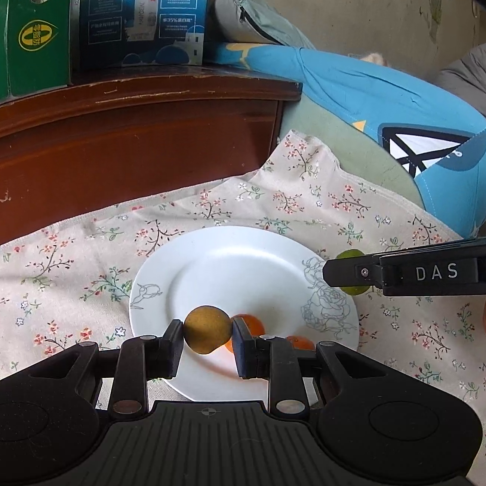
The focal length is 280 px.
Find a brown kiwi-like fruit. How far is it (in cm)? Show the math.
Pixel: (208, 326)
Edge pixels: (194, 308), (218, 347)
Size in pixels = √((218 − 194)² + (347 − 308)²) = 46 px
Actual size ≈ 2.4 cm
Distance from the camera = focal length × actual size / size in pixels = 280 × 2.4 / 46 = 14.6 cm
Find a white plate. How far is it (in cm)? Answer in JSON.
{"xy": [261, 274], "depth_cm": 27.4}
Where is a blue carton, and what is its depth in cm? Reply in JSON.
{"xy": [120, 33], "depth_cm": 35.6}
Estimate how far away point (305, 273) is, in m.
0.274
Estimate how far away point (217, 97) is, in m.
0.281
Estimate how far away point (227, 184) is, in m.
0.385
